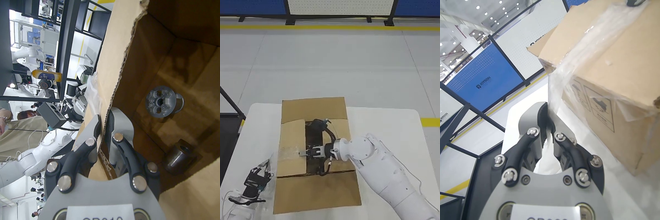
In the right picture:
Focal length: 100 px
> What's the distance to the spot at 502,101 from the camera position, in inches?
100.5 in
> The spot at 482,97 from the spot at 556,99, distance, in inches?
106.7 in
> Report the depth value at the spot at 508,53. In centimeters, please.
193.7 cm
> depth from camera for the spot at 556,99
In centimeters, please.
11.5 cm
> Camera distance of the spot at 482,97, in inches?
89.7 in
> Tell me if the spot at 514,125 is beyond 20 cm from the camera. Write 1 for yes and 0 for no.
1
